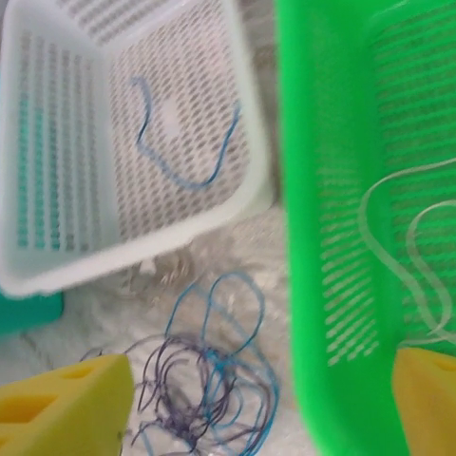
Question: In a selfie-style mirrored version of this photo, is the white basket at (x=87, y=208) on the right side?
Answer: yes

Question: If the robot turned its wrist camera as little as possible so that the green basket at (x=391, y=83) ended up dead centre, would it turn right or left?
Answer: right

